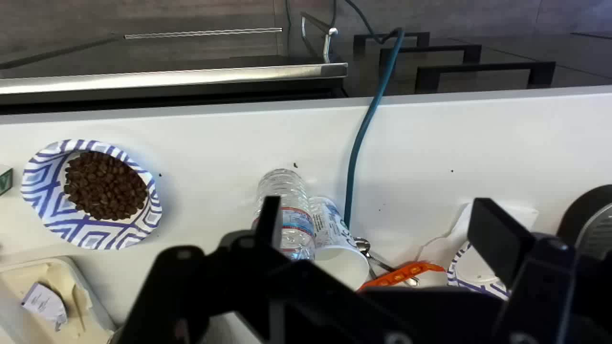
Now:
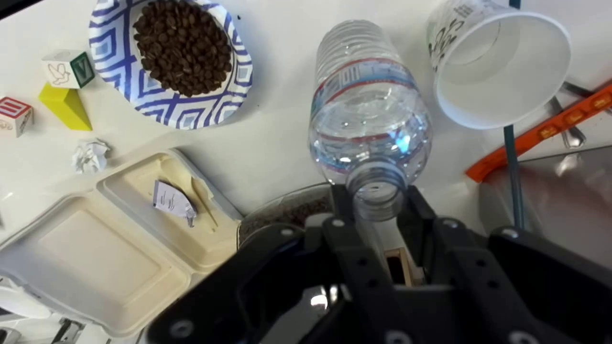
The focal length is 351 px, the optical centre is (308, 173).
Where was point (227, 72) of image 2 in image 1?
[138, 209]
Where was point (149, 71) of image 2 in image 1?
[68, 195]
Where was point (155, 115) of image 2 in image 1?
[61, 233]
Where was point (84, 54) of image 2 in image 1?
[10, 170]
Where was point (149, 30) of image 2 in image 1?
[81, 168]
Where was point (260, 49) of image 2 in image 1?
[171, 197]
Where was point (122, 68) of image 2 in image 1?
[45, 191]
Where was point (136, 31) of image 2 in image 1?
[68, 165]
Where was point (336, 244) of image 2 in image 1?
on the gripper
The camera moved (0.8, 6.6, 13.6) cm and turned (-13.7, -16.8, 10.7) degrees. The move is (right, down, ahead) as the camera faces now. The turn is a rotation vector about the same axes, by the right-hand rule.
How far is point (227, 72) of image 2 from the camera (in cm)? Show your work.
Same point in image 1: (138, 209)
Lens distortion: small
Corrected for the turn = (138, 209) rotated by (13.7, 16.8, -10.7) degrees = (253, 144)
Parallax in y = 144 - 72 = 72 px
Pixels from centre = 144 - 173 = -29 px
Depth = (focal length * move down - pixels from centre * move ahead) / parallax = (351 * 6.6 - (-29) * 13.6) / 72 = (2316.6 - (-394.4)) / 72 = 2711 / 72 = 37.7 cm
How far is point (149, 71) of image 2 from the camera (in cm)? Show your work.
Same point in image 1: (68, 195)
Lens distortion: small
Corrected for the turn = (68, 195) rotated by (13.7, 16.8, -10.7) degrees = (196, 143)
Parallax in y = 143 - 71 = 72 px
Pixels from centre = 143 - 173 = -30 px
Depth = (focal length * move down - pixels from centre * move ahead) / parallax = (351 * 6.6 - (-30) * 13.6) / 72 = (2316.6 - (-408)) / 72 = 2724.6 / 72 = 37.8 cm
